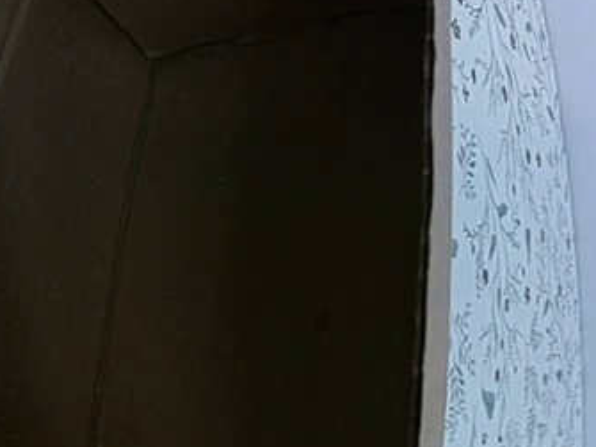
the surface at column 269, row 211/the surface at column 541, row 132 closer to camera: The surface at column 269, row 211
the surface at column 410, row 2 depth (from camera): 143mm
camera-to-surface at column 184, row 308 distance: 152mm
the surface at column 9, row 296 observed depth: 136mm
